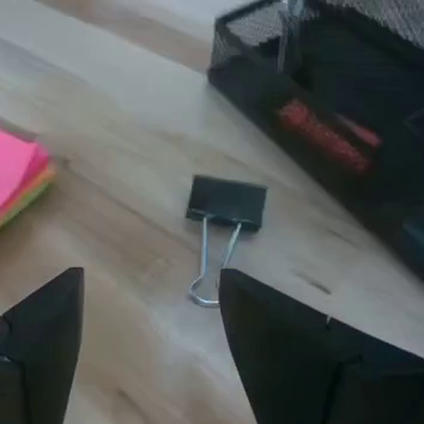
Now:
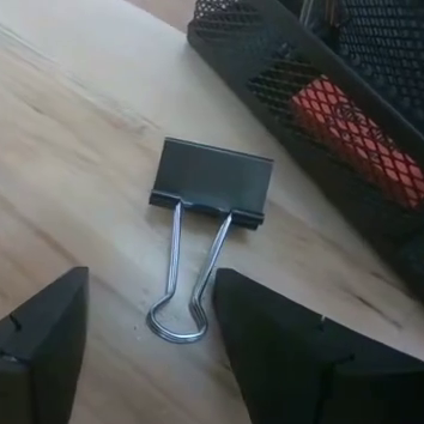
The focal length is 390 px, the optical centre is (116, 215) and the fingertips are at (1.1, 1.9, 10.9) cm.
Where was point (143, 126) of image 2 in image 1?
[181, 137]
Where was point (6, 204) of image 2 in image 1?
[99, 188]
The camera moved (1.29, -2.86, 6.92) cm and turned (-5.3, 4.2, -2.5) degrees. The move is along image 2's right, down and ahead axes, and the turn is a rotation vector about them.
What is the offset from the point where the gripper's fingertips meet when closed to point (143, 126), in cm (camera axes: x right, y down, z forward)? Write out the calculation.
Match in image 1: (181, 137)
Lens distortion: small
With the camera's turn undone = (181, 137) rotated by (5.3, -4.2, 2.5) degrees = (157, 102)
Shift in y = 102 − 126 = -24 px
Pixels from centre = 102 − 215 = -113 px
Depth = (focal length × move down − pixels from centre × move ahead) / shift = (390 × (-2.86) − (-113) × 6.92) / (-24) = (-1115.4 − (-781.96)) / (-24) = -333.44 / (-24) = 13.9 cm
Right of the camera = (x − centre x) × depth / focal length = (143 − 116) × 13.9 / 390 = 1.0 cm
Down from the camera = (y − centre y) × depth / focal length = (126 − 215) × 13.9 / 390 = -3.2 cm
From the fingertips = (right, down, depth) − fingertips = (1.0, -3.2, 13.9) − (1.1, 1.9, 10.9) = (-0.1, -5.1, 3.0) cm
If I closed now, would that point be between the fingertips? no
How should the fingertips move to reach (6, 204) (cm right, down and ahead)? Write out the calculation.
Match in image 1: (99, 188)
Lens distortion: small
With the camera's turn undone = (99, 188) rotated by (5.3, -4.2, 2.5) degrees = (72, 150)
Shift in x = 72 − 6 = 66 px
Pixels from centre = 72 − 116 = -44 px
Depth = (focal length × move right − pixels from centre × move ahead) / shift = (390 × 1.29 − (-44) × 6.92) / 66 = (503.1 − (-304.48)) / 66 = 807.58 / 66 = 12.2 cm
Right of the camera = (x − centre x) × depth / focal length = (6 − 116) × 12.2 / 390 = -3.4 cm
Down from the camera = (y − centre y) × depth / focal length = (204 − 215) × 12.2 / 390 = -0.3 cm
From the fingertips = (right, down, depth) − fingertips = (-3.4, -0.3, 12.2) − (1.1, 1.9, 10.9) = (-4.5, -2.2, 1.3) cm
If I closed now, would that point be between the fingertips? no
